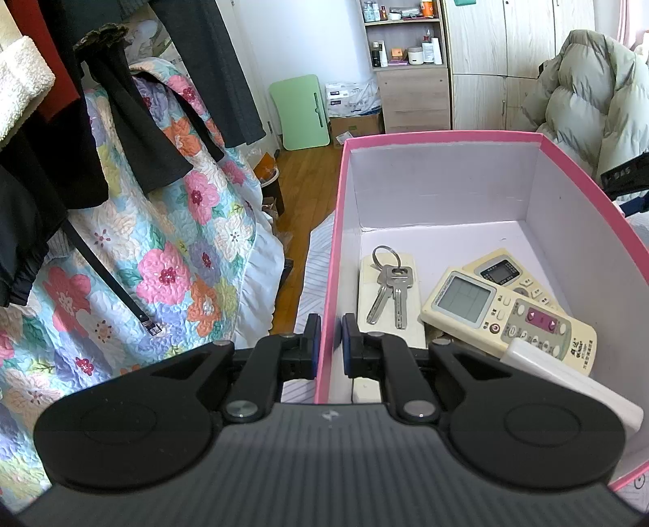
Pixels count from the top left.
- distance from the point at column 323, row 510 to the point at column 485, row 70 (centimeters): 206.5
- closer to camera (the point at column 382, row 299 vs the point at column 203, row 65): point at column 382, row 299
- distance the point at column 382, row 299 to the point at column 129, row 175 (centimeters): 66.4
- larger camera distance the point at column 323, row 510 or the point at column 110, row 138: point at column 110, row 138
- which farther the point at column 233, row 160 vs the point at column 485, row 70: point at column 485, row 70
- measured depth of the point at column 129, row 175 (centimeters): 59.7
